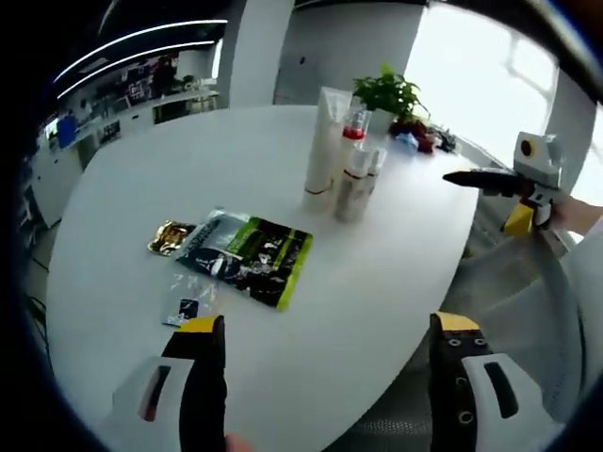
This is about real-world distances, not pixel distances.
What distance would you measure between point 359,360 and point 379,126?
100.9cm

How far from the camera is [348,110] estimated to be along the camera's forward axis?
0.785 feet

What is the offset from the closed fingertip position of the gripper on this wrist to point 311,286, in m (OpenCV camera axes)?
(-0.009, 0.011, 0.095)

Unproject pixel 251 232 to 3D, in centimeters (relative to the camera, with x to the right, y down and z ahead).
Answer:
(-9.4, 0.0, 25.6)

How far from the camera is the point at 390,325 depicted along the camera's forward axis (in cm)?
19.9

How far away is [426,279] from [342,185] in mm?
183

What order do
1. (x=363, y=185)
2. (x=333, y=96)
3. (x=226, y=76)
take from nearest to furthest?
(x=333, y=96) → (x=363, y=185) → (x=226, y=76)

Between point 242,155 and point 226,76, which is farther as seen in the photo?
point 226,76

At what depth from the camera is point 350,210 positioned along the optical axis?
298mm

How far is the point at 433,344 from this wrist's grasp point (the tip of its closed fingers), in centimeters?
7.6

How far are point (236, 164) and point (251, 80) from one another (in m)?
2.55

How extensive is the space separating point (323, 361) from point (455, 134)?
2379 millimetres

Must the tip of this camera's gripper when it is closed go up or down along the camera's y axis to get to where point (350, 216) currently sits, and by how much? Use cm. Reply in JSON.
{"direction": "up", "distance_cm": 7.5}

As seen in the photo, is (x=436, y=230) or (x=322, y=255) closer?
(x=322, y=255)

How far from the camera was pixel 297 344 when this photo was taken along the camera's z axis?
0.17m

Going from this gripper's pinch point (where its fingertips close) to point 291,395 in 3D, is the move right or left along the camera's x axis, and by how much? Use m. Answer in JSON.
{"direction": "left", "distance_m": 0.024}

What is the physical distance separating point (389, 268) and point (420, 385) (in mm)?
162

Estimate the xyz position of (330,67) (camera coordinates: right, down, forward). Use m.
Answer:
(0.124, -2.356, 2.131)

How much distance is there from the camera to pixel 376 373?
6.16 inches

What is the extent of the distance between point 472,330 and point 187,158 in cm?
55.8

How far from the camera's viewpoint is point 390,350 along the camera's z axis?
17.6 centimetres

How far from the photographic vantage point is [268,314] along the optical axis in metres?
0.18

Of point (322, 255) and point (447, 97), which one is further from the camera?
point (447, 97)

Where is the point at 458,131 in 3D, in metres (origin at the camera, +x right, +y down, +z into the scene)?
(1.483, -1.091, 1.579)

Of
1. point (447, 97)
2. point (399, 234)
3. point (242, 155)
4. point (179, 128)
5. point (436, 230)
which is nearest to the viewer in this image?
point (399, 234)

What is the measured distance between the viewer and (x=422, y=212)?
0.40 metres

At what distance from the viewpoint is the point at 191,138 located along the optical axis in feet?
1.56
